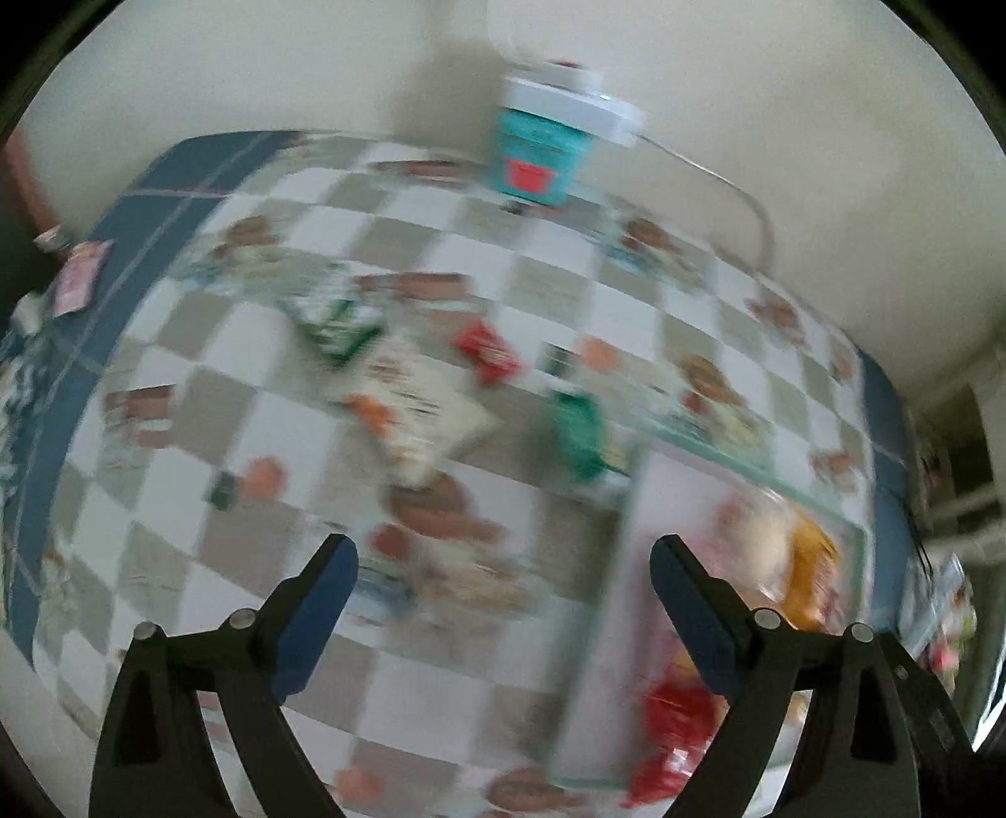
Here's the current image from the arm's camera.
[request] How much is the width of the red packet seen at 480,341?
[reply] approx. 2.5 centimeters
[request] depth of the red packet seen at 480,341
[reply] approx. 24.9 centimeters
